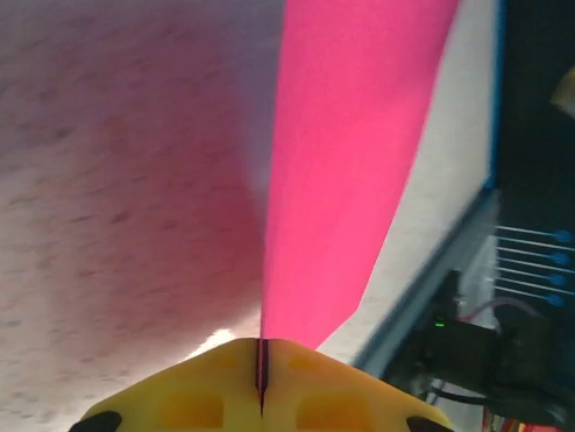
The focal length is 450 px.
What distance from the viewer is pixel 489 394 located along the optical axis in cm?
41.7

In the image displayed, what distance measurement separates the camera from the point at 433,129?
42.4 cm

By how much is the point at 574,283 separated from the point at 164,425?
76.8 centimetres

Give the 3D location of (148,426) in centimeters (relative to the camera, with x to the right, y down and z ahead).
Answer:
(-1.9, 2.8, 6.1)

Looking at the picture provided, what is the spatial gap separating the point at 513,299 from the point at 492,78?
36.7 centimetres

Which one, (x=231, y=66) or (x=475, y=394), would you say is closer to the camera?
(x=231, y=66)

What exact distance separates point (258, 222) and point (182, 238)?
0.051 metres

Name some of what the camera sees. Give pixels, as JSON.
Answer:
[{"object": "sheet", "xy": [362, 117]}]

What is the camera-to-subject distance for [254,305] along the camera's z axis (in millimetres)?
236

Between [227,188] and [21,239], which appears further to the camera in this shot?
[227,188]

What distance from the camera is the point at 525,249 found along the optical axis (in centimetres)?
71.2

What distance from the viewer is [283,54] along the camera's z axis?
0.719ft

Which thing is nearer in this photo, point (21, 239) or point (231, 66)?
point (21, 239)

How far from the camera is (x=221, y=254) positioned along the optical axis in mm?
209

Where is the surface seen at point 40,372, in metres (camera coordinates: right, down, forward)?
(-0.081, 0.051, 0.145)

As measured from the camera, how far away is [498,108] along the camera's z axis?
648 mm

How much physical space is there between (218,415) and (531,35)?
673mm

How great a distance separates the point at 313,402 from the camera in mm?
70
